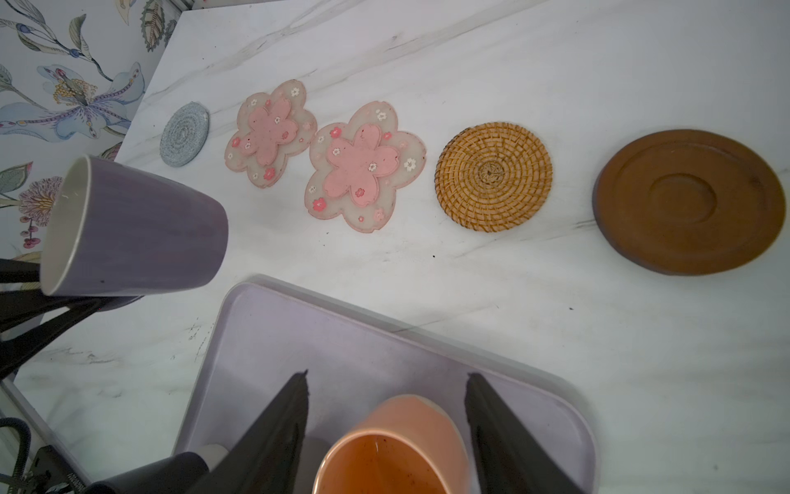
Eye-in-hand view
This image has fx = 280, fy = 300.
Input: Estimate the position of the lavender mug with respect to the gripper's fingertips: three numbers x, y, z in inches, camera axes x right, y up, z backward.
Output: (-6.1, 2.1, -3.0)
Input: what's the x/y/z offset of the brown disc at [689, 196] from the fingertips in inches? camera axes: x right, y up, z backward
Output: (9.2, 3.1, -4.6)
